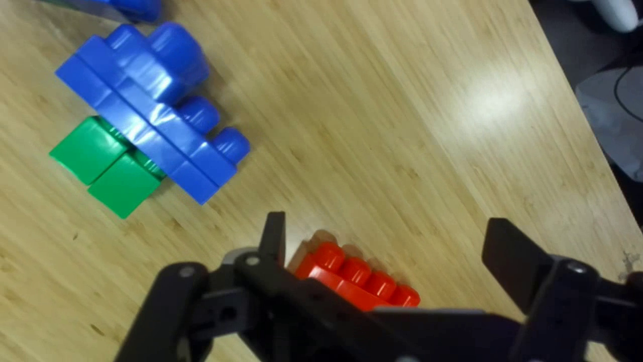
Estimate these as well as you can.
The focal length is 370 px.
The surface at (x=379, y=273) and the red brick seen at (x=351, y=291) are 3.9 cm apart.
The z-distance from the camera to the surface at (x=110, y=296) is 32.8 cm.
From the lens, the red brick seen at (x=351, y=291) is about 33.8 cm away.
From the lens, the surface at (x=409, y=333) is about 8.8 cm away.
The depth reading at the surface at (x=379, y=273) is 36.1 cm.
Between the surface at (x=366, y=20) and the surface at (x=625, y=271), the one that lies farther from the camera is the surface at (x=625, y=271).
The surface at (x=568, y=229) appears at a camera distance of 42.5 cm.
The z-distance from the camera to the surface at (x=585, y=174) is 41.6 cm.
